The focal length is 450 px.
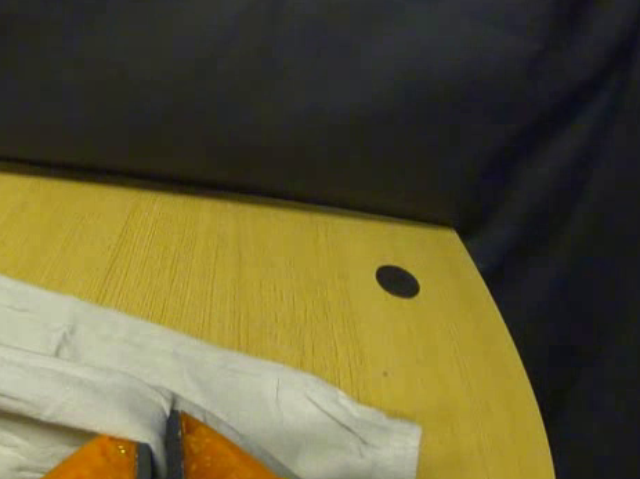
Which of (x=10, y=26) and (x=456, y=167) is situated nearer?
(x=10, y=26)

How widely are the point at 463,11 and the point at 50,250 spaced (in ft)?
1.815

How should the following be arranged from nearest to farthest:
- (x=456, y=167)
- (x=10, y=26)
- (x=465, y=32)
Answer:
(x=10, y=26) < (x=465, y=32) < (x=456, y=167)

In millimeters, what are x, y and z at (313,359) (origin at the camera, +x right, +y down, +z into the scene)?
(-1, 119, 382)

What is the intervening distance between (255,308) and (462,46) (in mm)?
405

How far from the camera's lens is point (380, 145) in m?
0.526

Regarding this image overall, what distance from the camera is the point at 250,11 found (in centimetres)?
39.5

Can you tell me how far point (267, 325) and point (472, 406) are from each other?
223mm

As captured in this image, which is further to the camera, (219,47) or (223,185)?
(223,185)

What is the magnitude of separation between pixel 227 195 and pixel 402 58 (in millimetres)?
296

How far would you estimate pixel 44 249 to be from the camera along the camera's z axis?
1.272ft

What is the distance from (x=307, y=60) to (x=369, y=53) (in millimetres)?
71

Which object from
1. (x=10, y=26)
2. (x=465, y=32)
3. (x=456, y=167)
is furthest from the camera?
(x=456, y=167)

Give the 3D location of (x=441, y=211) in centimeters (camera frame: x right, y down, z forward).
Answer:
(17.7, -4.2, 61.8)

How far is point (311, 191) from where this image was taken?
557 millimetres

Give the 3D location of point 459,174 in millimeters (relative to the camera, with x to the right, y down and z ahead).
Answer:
(195, -94, 578)

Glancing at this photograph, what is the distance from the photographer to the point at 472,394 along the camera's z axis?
39.9 cm

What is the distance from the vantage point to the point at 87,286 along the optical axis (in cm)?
36.9

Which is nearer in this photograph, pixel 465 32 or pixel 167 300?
pixel 167 300

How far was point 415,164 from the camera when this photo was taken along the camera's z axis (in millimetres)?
555

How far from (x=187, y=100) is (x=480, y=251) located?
498mm

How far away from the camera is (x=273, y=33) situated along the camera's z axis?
0.414m

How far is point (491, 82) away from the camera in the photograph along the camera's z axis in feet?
1.625
